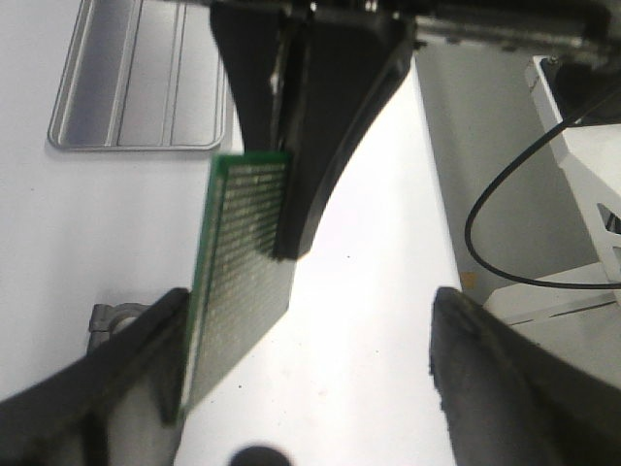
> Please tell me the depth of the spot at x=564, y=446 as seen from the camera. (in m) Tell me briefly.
Approximately 0.067 m.
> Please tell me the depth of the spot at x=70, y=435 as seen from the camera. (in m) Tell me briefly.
Approximately 0.066 m.
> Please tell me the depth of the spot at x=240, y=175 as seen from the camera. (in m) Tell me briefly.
Approximately 0.096 m.
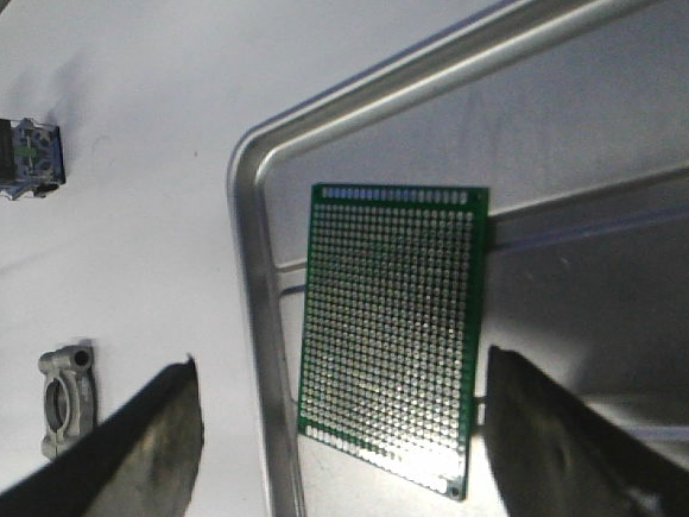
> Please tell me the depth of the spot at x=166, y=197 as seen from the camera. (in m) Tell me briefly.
Approximately 0.242 m.
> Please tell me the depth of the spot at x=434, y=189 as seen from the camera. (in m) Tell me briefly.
Approximately 0.154 m.
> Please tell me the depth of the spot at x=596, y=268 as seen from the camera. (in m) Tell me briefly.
Approximately 0.129 m.
